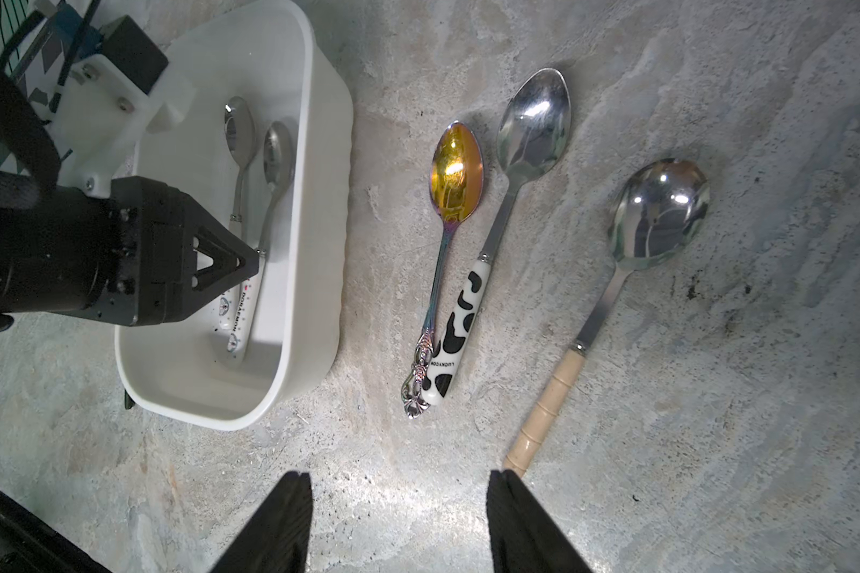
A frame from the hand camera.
Q: Do I correct left or right to get aligned with the beige-handled spoon near (663,199)?
A: right
Q: In the gripper's camera frame: up or down to point at the beige-handled spoon near (663,199)?
A: up
Q: Sideways and up-down adjustment to point the claw at the gold spoon near (455,179) (mm)? Count right and up as positive.
A: (37, 47)
